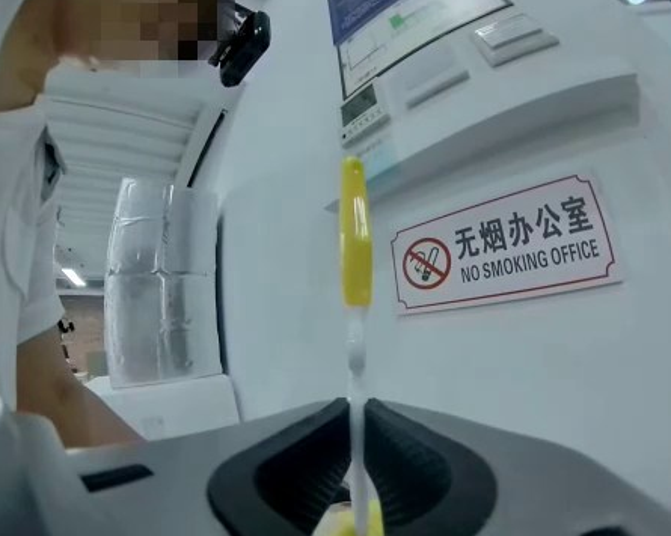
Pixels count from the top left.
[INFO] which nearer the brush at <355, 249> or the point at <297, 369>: brush at <355, 249>
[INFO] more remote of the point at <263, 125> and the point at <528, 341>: point at <263, 125>
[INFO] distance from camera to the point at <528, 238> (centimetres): 18.7
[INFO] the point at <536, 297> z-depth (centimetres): 17.5
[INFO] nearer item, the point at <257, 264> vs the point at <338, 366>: point at <338, 366>
